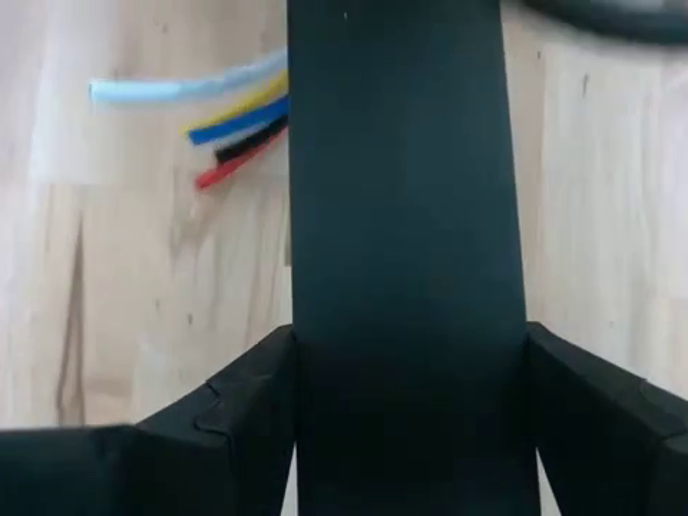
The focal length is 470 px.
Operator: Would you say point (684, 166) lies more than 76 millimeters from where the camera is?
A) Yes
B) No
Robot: A
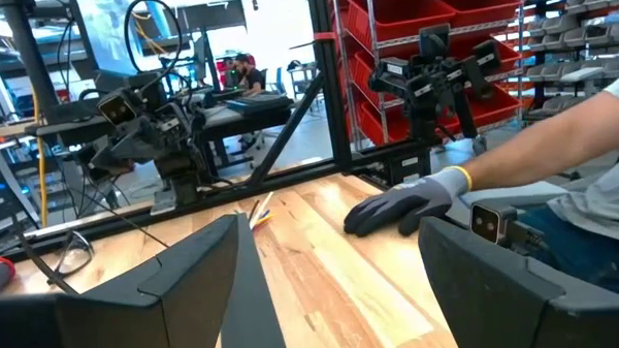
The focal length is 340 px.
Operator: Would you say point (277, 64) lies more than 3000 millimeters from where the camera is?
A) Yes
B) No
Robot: A
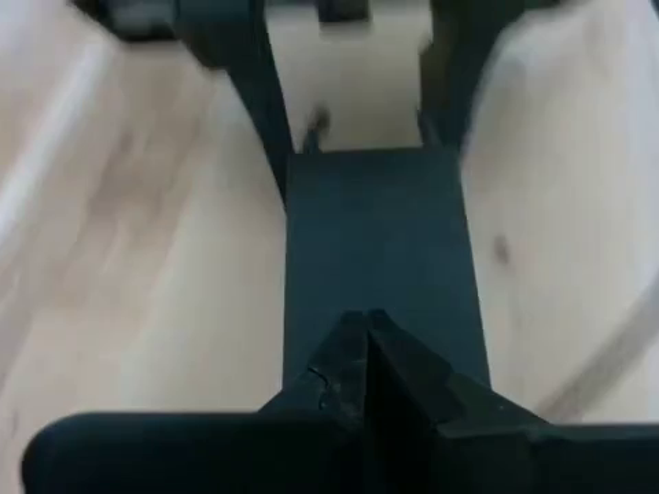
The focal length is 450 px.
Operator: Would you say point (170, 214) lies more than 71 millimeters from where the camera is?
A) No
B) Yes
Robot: B
